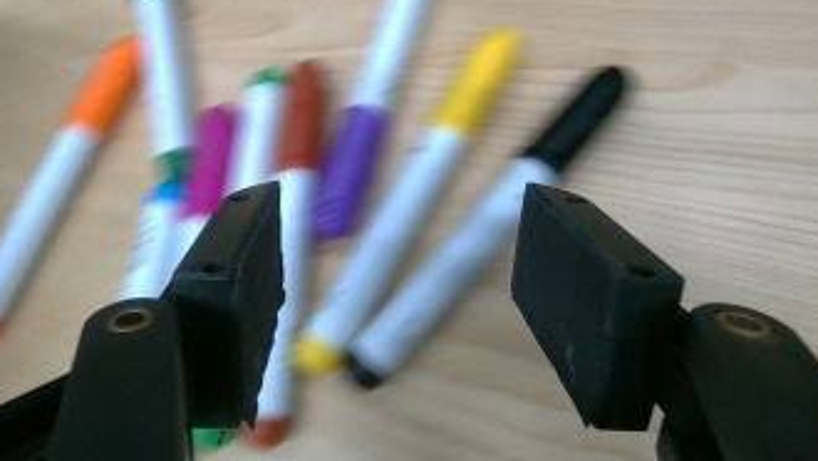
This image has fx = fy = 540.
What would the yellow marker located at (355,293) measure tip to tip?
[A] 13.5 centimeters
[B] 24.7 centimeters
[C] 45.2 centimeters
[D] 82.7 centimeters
A
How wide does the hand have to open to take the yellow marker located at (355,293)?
1.5 centimeters.
